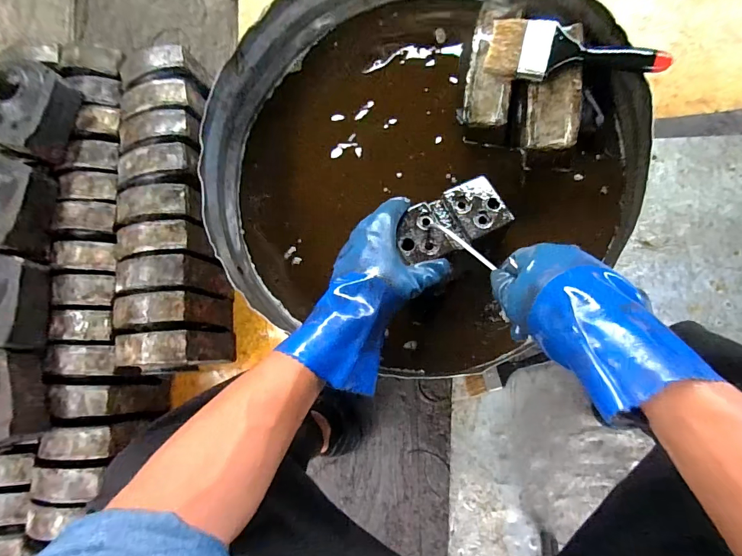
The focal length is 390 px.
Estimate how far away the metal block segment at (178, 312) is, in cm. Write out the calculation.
Opposite edges: (112, 311), (232, 309)
True size parallel to the image plane ≈ 26.5 cm
Size in the image = √((232 − 112)² + (311 − 309)²) = 120 px
Depth = focal length × true size ÷ size in the image = 390 × 26.5 ÷ 120 = 86.1 cm
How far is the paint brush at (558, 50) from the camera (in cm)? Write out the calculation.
Opposite edges: (487, 48), (672, 56)
True size parallel to the image plane ≈ 21.6 cm
Size in the image = √((672 − 487)² + (56 − 48)²) = 185 px
Depth = focal length × true size ÷ size in the image = 390 × 21.6 ÷ 185 = 45.5 cm
